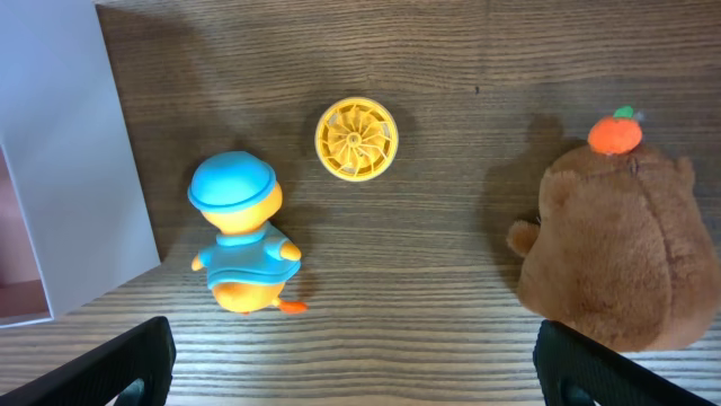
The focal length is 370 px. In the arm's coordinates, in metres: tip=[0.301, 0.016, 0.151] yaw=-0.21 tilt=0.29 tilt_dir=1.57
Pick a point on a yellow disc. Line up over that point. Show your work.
Yellow disc: at (356, 131)
Going straight down, the gripper lands at: (372, 216)
Offset right in the picture ≈ -0.010 m
Offset up in the picture ≈ 0.058 m
Picture right, in the arm's axes = (cos(yaw), sin(yaw)) = (cos(-0.21), sin(-0.21)) = (0.978, -0.208)
Picture up, in the arm's axes = (-sin(yaw), cos(yaw)) = (0.208, 0.978)
Move = offset right × picture right + offset up × picture up = -0.010 × (0.978, -0.208) + 0.058 × (0.208, 0.978) = (0.002, 0.059) m
Goal = tip + move = (0.301, 0.016) + (0.002, 0.059) = (0.303, 0.075) m
Length of the move = √(0.002² + 0.059²) = 0.059 m
Lined up already (within 0.02 m)? 0.059 ≥ 0.02, so no
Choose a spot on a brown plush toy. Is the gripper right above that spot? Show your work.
Brown plush toy: at (622, 272)
Going straight down, the gripper lands at: (372, 216)
Offset right in the picture ≈ 0.121 m
Offset up in the picture ≈ -0.009 m
Picture right, in the arm's axes = (cos(yaw), sin(yaw)) = (cos(-0.21), sin(-0.21)) = (0.978, -0.208)
Picture up, in the arm's axes = (-sin(yaw), cos(yaw)) = (0.208, 0.978)
Move = offset right × picture right + offset up × picture up = 0.121 × (0.978, -0.208) + (-0.009) × (0.208, 0.978) = (0.116, -0.034) m
Goal = tip + move = (0.301, 0.016) + (0.116, -0.034) = (0.417, -0.018) m
Length of the move = √(0.116² + (-0.034)²) = 0.121 m
Lined up (within 0.02 m)? 0.121 ≥ 0.02, so no
